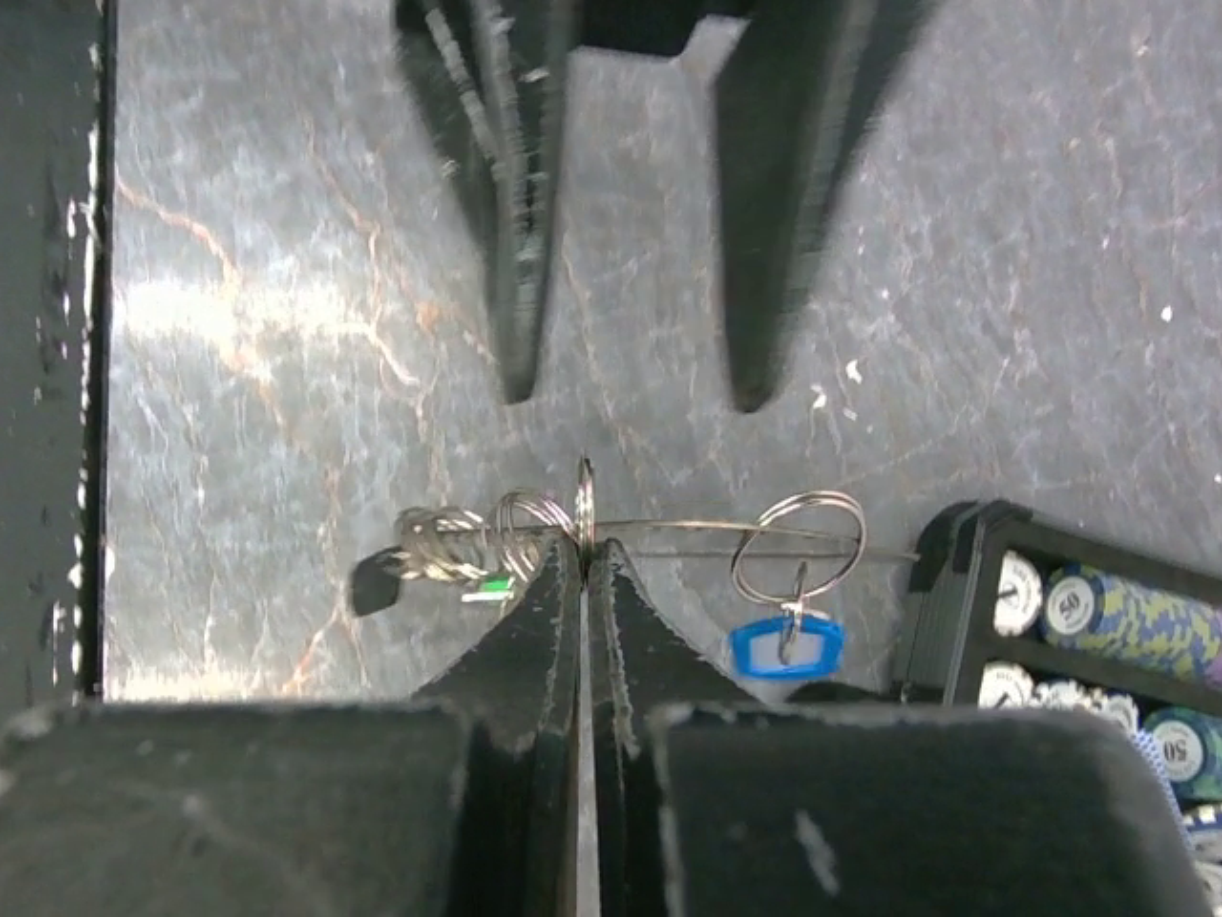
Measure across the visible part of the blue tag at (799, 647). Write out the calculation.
Real size ≈ 5.6 cm
Edges: (732, 647), (842, 647)
Size in the image = 842 − 732 = 110 px
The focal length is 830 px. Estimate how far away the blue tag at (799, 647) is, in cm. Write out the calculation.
Depth = focal length × real size / size in the image = 830 × 5.6 / 110 = 42.3 cm
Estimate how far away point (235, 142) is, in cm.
37.1
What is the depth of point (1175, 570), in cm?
38.7
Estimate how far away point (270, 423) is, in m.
0.364
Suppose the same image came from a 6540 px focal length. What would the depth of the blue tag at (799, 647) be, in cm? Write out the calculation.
Depth = focal length × real size / size in the image = 6540 × 5.6 / 110 = 332.9 cm
